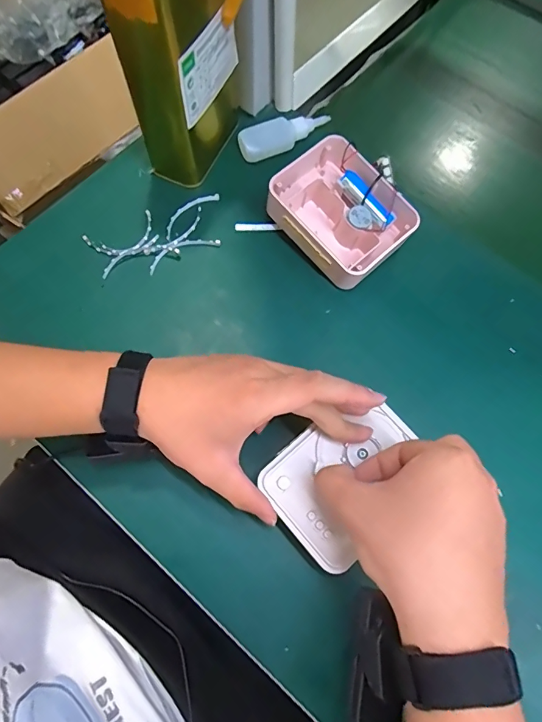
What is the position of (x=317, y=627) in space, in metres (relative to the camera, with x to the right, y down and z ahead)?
(0.037, 0.213, 0.346)

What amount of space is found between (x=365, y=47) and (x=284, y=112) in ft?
0.923

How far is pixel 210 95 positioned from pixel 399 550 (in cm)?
41.2

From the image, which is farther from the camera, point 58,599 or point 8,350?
point 58,599

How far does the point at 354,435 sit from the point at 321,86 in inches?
21.66

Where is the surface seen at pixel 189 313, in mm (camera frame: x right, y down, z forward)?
(-86, -49, 453)

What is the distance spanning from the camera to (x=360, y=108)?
0.631 meters

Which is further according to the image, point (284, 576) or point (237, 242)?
point (237, 242)

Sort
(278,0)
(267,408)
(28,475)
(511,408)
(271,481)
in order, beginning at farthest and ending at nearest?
1. (28,475)
2. (511,408)
3. (278,0)
4. (271,481)
5. (267,408)

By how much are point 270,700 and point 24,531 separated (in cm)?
35.7

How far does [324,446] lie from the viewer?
0.352 meters

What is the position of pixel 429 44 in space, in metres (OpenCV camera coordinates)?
(0.236, -0.471, 0.646)

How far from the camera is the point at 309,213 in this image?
0.447 m

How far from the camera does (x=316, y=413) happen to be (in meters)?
0.327

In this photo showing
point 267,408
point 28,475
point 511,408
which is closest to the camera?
point 267,408

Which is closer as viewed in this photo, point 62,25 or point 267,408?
point 267,408

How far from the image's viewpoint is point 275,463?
34.7 cm

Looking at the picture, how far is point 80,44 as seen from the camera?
107.5cm

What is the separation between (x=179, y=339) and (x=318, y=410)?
0.194 m

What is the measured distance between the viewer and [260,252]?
0.457m

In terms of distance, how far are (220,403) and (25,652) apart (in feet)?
0.828

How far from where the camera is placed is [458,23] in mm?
632

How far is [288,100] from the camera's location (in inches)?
19.41
